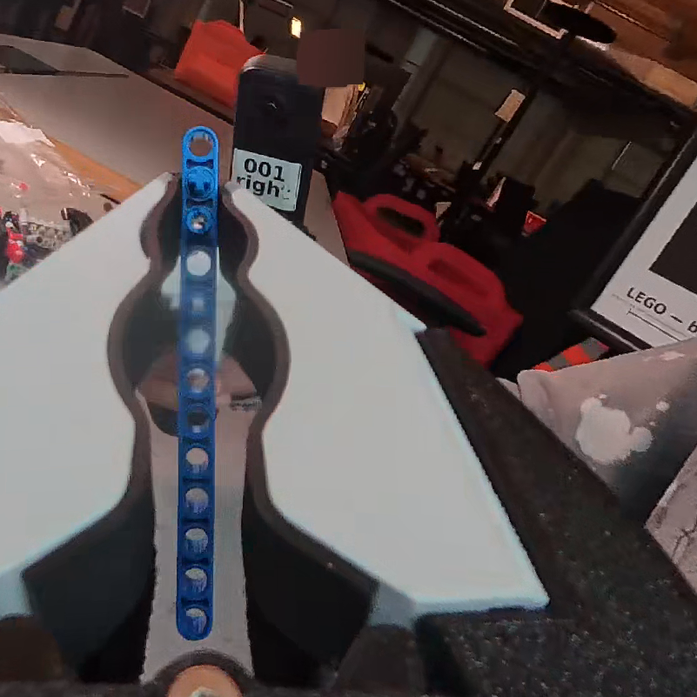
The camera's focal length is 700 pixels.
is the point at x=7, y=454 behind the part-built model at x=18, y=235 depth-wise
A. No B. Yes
A.

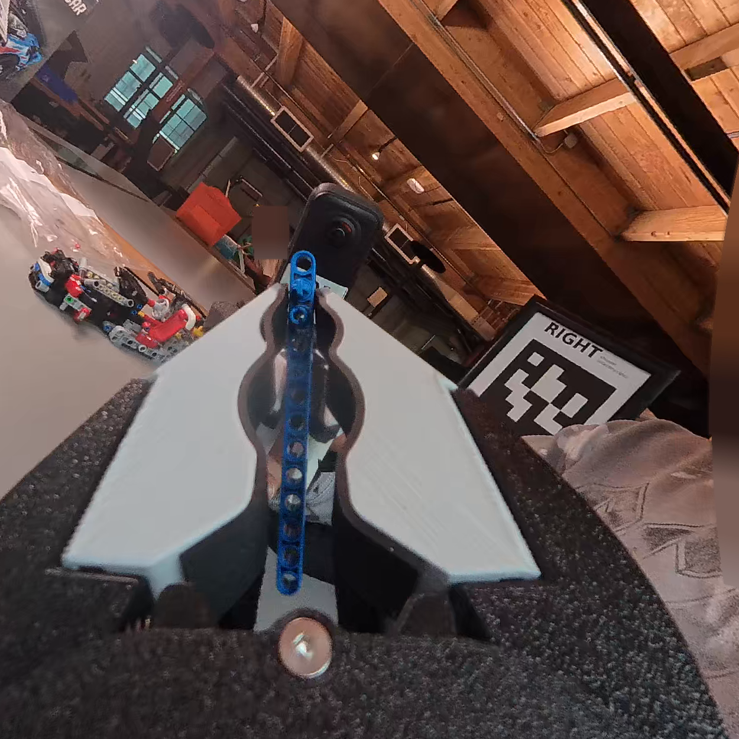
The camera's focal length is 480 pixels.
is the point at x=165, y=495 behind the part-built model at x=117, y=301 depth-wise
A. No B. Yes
A.

